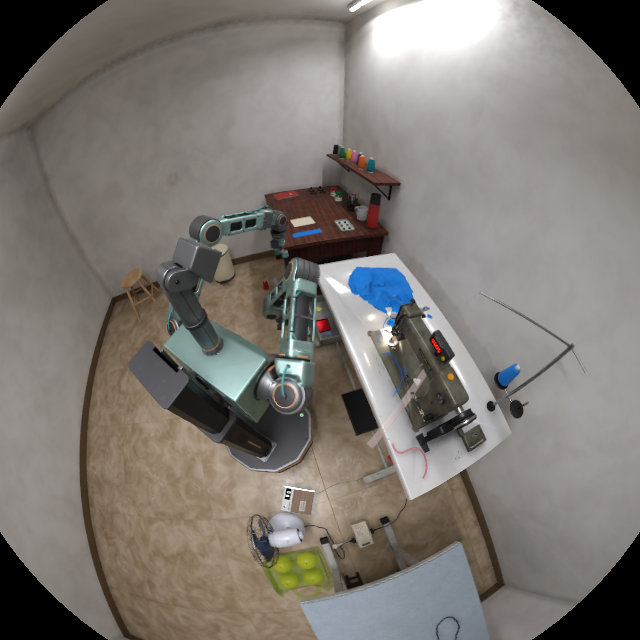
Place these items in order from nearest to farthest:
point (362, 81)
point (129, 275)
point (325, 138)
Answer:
point (362, 81), point (325, 138), point (129, 275)

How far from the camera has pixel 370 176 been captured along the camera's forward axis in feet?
4.270

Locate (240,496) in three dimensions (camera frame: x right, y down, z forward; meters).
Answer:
(-0.521, 1.157, 1.145)

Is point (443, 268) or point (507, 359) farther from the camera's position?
point (443, 268)

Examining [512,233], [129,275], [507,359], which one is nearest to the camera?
[512,233]

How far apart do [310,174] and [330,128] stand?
52.6 centimetres

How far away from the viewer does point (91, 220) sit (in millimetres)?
1406

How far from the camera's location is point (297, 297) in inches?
25.90

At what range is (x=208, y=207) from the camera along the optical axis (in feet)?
6.338

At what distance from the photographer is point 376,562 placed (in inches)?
33.38

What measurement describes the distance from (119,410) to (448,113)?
3.107 meters

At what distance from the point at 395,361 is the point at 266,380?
584 millimetres

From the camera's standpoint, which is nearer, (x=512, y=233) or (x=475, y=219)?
(x=512, y=233)

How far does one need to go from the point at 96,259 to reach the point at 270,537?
3.118 metres

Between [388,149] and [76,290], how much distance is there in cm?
321.7

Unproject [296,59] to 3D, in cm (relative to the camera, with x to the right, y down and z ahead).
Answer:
(-19.6, -217.7, 103.0)

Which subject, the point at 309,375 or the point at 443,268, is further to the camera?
the point at 443,268

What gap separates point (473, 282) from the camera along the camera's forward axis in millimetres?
945

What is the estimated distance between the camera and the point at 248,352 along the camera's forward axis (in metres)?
0.597

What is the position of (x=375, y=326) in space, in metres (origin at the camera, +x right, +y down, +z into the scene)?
(0.259, 0.030, 1.059)

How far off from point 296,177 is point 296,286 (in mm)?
1886

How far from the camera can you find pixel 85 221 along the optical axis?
1370mm

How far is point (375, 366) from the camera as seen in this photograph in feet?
3.054
